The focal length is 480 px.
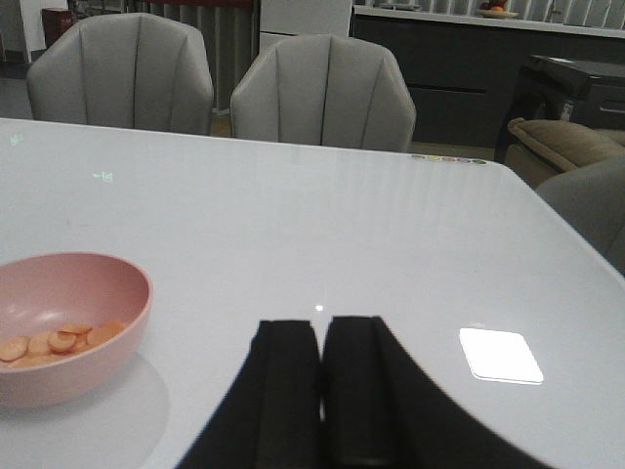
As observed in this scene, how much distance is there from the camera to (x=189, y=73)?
4.092ft

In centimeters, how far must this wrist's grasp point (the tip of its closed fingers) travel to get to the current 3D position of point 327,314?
32.4

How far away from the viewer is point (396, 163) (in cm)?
84.5

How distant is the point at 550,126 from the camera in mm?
1463

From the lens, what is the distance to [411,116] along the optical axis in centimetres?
117.8

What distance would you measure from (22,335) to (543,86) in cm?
191.0

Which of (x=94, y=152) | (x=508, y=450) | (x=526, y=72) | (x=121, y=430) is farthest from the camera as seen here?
(x=526, y=72)

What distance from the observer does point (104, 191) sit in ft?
2.090

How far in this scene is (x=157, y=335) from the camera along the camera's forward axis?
389mm

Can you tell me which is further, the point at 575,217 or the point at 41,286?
the point at 575,217

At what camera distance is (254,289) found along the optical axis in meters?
0.461

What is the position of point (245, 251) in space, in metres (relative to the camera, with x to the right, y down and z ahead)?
(-0.070, 0.031, 0.525)

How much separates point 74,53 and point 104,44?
0.078 metres

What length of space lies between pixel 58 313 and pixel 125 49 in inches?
44.31

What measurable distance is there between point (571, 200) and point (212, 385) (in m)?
0.600

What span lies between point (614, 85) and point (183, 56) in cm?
131.3

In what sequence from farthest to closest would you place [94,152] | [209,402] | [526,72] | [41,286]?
[526,72] → [94,152] → [41,286] → [209,402]

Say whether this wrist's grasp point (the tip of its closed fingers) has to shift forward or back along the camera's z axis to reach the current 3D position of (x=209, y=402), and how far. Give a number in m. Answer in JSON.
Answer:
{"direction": "forward", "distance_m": 0.217}

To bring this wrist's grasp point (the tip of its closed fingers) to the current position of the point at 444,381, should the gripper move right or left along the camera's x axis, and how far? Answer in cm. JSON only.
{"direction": "right", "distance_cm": 10.1}

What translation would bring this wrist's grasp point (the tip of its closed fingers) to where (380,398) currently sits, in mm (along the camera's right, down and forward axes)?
(9, -2, -33)

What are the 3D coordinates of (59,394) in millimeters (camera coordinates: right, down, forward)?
(-150, 102, 290)

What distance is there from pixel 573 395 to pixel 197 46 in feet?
3.937

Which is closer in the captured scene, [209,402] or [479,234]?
[209,402]

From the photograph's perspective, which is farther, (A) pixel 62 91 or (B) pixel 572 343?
(A) pixel 62 91

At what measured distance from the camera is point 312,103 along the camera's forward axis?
1.288 meters

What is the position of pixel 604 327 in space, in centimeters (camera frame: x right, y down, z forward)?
(27.7, 9.8, 45.5)

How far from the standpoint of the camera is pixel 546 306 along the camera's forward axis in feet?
1.572
